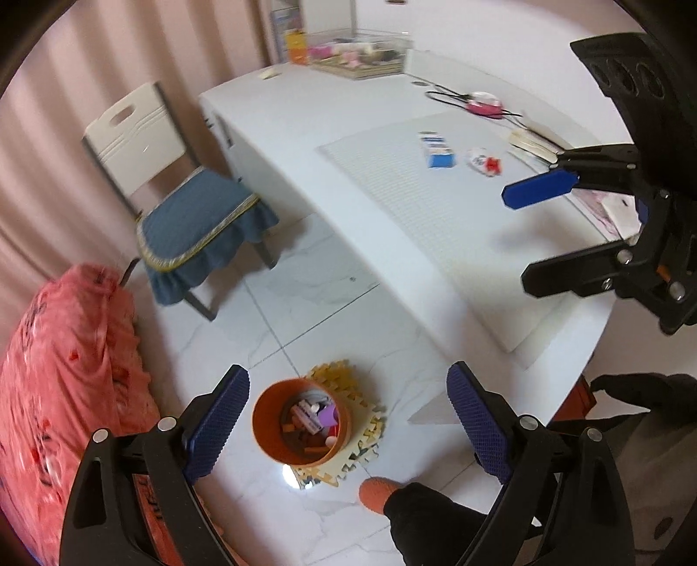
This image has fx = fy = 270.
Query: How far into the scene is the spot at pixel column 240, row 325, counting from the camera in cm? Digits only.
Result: 102.8
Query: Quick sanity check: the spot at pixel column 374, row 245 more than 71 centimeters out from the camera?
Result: No.
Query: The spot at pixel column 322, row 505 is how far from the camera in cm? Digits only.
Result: 70.9
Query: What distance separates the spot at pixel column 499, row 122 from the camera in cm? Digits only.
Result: 44.5
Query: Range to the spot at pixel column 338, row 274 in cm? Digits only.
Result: 109.8
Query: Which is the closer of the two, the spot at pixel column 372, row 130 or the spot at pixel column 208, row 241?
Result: spot at pixel column 372, row 130
